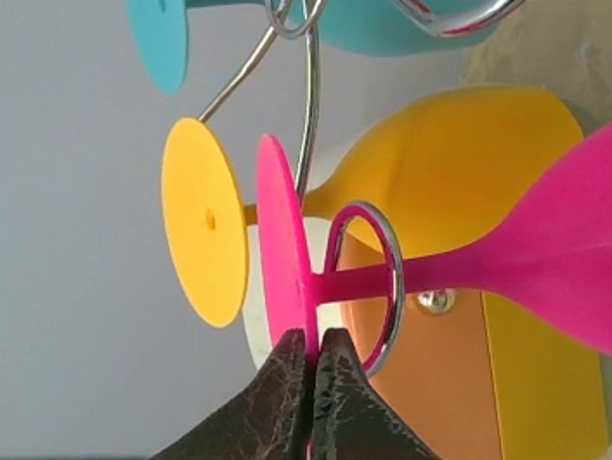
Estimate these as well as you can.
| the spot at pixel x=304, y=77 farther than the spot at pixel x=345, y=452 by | 0.511 meters |
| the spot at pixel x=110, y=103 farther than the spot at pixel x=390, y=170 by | 0.268 meters |
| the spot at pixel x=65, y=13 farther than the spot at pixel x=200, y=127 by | 0.264 meters |
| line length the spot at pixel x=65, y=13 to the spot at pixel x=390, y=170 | 0.336 meters |
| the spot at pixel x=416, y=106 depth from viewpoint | 0.294 meters |
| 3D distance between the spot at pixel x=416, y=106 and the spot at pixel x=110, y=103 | 0.316 meters |
